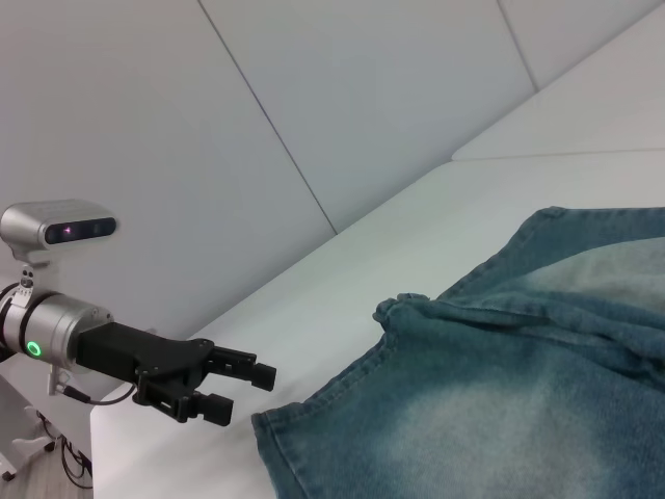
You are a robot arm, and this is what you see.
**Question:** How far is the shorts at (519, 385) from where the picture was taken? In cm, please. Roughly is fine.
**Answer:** 37 centimetres

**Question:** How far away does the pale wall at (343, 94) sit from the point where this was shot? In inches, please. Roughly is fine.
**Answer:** 35 inches

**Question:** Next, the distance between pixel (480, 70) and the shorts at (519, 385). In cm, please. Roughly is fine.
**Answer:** 69 centimetres

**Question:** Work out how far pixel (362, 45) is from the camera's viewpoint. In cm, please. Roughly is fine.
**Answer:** 89 centimetres

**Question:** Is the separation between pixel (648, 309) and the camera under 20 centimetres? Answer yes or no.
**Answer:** no

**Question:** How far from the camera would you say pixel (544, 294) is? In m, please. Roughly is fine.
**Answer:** 0.42 metres

